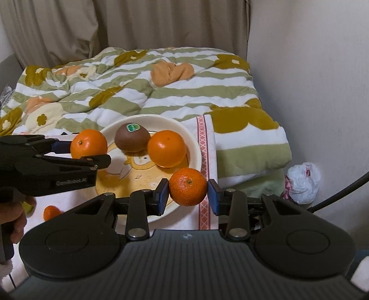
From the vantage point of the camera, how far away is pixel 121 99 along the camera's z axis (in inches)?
25.38

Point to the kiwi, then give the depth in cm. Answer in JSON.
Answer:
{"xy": [132, 137], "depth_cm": 27.1}

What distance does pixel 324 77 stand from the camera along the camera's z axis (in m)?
0.414

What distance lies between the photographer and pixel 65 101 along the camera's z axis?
721 millimetres

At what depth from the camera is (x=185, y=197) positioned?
0.124 meters

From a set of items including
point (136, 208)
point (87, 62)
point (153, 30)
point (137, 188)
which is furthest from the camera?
point (153, 30)

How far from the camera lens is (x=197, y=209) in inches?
9.04

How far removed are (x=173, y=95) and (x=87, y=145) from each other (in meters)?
0.576

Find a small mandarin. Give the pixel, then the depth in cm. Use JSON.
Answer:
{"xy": [188, 186], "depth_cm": 12.6}

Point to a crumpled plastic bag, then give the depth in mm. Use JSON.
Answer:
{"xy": [303, 182], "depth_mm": 511}

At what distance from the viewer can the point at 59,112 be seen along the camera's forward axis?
2.217 feet

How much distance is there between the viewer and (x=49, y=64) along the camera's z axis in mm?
1071

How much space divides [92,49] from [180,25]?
2.328 feet

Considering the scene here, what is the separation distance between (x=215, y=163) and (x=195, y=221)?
100 millimetres

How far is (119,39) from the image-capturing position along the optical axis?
1.132 metres

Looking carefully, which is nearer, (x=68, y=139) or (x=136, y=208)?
(x=136, y=208)

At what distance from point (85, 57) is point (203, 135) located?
4.572ft

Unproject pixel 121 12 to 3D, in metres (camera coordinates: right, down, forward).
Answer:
(-0.486, -0.969, 0.949)

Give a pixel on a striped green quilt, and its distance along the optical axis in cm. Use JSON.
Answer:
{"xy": [138, 92], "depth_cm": 69.8}

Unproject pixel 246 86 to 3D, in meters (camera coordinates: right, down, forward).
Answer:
(0.270, -0.251, 0.717)

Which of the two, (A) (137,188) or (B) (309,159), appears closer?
(A) (137,188)
